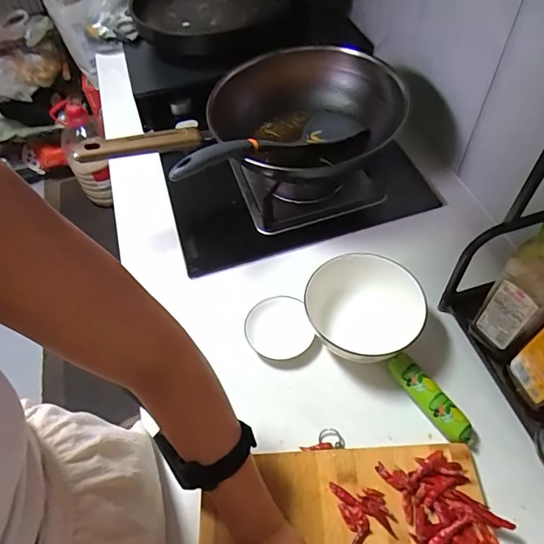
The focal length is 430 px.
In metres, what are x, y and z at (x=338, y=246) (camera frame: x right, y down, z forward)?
(0.111, -0.042, 0.714)

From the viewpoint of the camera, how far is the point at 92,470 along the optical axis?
0.385 m

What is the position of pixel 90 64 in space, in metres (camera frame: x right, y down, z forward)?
(-0.620, -0.712, 1.475)

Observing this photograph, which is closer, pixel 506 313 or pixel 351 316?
pixel 506 313

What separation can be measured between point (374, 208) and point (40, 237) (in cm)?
58.7

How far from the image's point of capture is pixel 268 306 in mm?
610

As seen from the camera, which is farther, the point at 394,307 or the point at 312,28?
the point at 312,28

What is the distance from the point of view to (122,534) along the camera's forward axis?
379mm

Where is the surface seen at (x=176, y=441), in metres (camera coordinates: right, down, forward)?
(-0.086, 0.153, 0.388)

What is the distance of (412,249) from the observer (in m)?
0.692

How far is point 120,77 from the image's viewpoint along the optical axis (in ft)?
3.559

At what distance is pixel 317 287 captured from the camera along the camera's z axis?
60.7 cm

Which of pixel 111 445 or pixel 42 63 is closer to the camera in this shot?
pixel 111 445

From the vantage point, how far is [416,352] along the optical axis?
25.20 inches

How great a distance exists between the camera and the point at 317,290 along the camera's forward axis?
0.606 m

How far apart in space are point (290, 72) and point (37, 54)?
1.056m

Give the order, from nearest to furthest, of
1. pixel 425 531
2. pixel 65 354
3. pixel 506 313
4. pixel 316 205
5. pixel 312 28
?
pixel 65 354, pixel 425 531, pixel 506 313, pixel 316 205, pixel 312 28

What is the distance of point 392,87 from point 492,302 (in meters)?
0.373

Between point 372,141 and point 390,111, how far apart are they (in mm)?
52

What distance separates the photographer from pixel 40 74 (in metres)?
1.507

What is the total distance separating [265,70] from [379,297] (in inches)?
18.78

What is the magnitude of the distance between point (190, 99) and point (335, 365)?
591mm

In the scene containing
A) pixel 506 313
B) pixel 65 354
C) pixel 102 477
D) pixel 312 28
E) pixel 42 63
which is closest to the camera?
pixel 65 354
